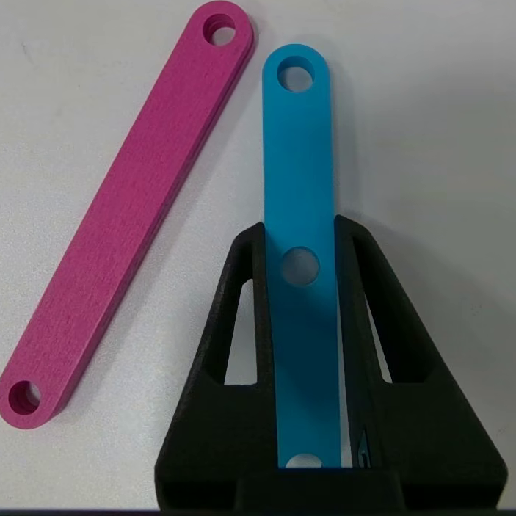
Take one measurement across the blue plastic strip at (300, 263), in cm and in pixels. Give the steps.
True size ≈ 10.6 cm
Opposite edges: (293, 44), (307, 454)
Apparent size = √((307 − 293)² + (454 − 44)²) = 410 px
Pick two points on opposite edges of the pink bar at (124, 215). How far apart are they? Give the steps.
True size ≈ 1.9 cm
Opposite edges: (93, 199), (155, 231)
Apparent size = √((155 − 93)² + (231 − 199)²) = 70 px
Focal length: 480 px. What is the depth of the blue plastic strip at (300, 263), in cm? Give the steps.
Distance from the camera = focal length × true size / apparent size = 480 × 10.6 / 410 = 12.4 cm
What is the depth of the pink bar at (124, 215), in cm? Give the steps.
Distance from the camera = focal length × true size / apparent size = 480 × 1.9 / 70 = 13.0 cm
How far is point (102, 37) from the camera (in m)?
0.14
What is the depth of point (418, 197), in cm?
13.0
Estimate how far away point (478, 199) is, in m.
0.13
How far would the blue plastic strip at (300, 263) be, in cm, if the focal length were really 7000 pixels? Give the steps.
Distance from the camera = focal length × true size / apparent size = 7000 × 10.6 / 410 = 181.0 cm
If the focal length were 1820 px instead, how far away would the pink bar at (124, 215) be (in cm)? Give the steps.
Distance from the camera = focal length × true size / apparent size = 1820 × 1.9 / 70 = 49.4 cm
